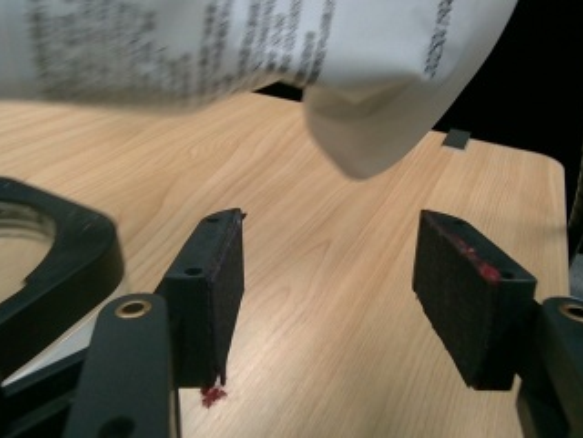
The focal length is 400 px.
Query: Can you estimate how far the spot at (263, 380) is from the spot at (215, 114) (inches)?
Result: Roughly 12.8 in
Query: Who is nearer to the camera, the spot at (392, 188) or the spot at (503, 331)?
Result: The spot at (503, 331)
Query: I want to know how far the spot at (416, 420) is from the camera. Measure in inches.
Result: Roughly 6.0 in
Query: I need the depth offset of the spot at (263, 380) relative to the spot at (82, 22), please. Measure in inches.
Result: Roughly 3.0 in
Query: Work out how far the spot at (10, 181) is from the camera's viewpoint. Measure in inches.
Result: Roughly 5.2 in
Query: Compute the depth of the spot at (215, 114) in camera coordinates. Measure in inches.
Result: Roughly 16.8 in
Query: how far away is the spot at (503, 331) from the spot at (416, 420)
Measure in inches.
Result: Roughly 4.0 in
